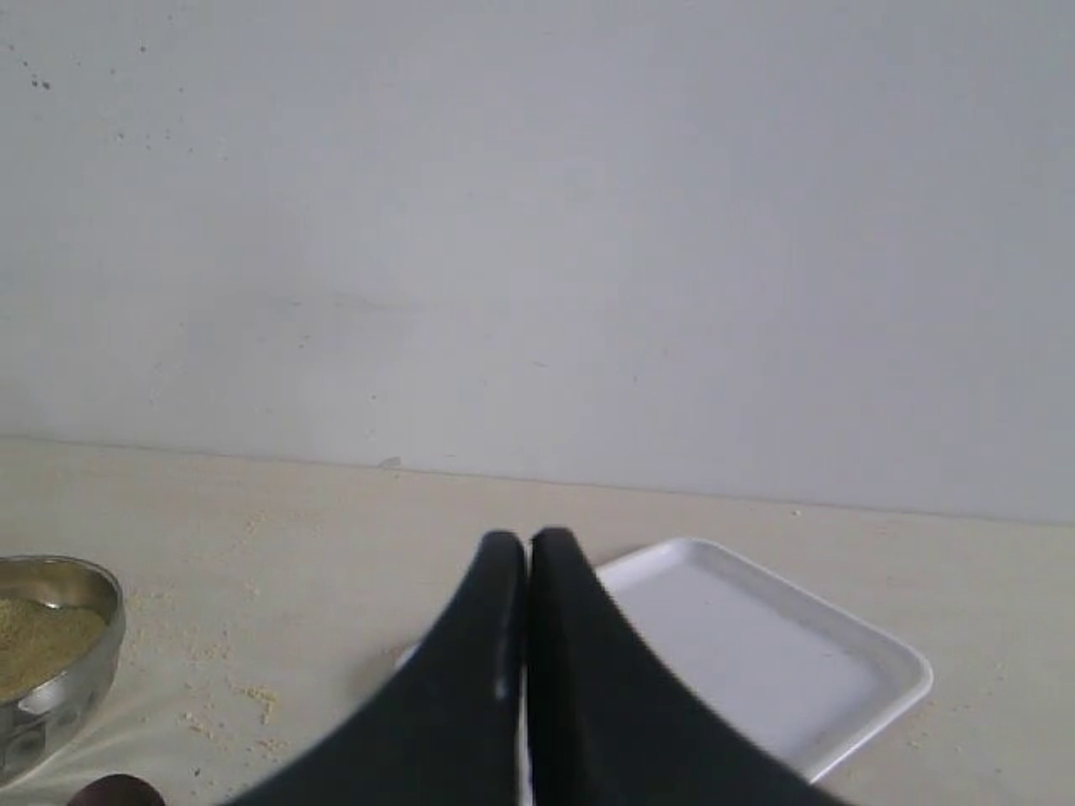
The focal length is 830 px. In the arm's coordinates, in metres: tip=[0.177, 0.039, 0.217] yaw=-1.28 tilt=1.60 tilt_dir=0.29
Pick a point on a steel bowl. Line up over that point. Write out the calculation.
Steel bowl: pixel (42, 717)
Where the gripper would land: below the image
Error right in the image: about -0.213 m
Error up in the image: about 0.195 m
Image right, in the arm's axes = (cos(yaw), sin(yaw)) = (cos(-1.28), sin(-1.28)) = (0.287, -0.958)
Image up, in the arm's axes = (-sin(yaw), cos(yaw)) = (0.958, 0.287)
Move = error right * image right + error up * image up = -0.213 * (0.287, -0.958) + 0.195 * (0.958, 0.287) = (0.126, 0.260) m
New position = tip + move = (0.177, 0.039) + (0.126, 0.260) = (0.303, 0.299) m
Length of the move = sqrt(0.126^2 + 0.260^2) = 0.289 m
Lined up before moving (within 0.02 m)? 0.289 >= 0.02, so no
